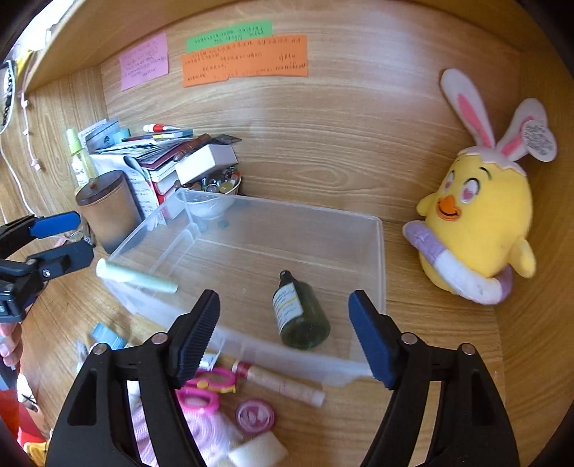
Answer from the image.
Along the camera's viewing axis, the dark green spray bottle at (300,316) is 6.2 in out.
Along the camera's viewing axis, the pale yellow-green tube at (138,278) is 7.4 in out.
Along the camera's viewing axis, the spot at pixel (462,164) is 6.9 in out.
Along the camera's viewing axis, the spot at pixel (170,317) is 5.9 in out.
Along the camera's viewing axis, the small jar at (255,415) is 5.3 in out.
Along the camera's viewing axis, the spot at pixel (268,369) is 6.7 in out.
